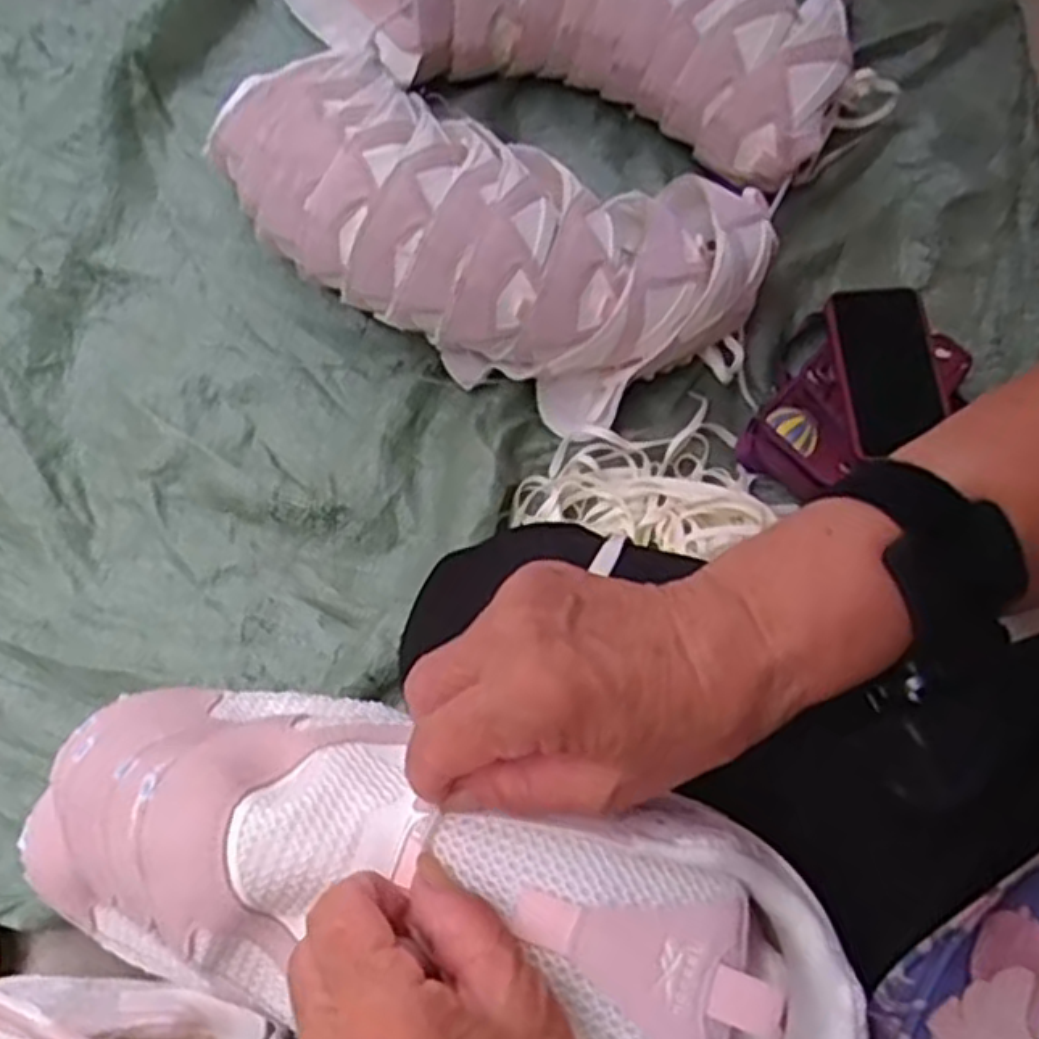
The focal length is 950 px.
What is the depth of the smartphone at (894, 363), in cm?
81.0
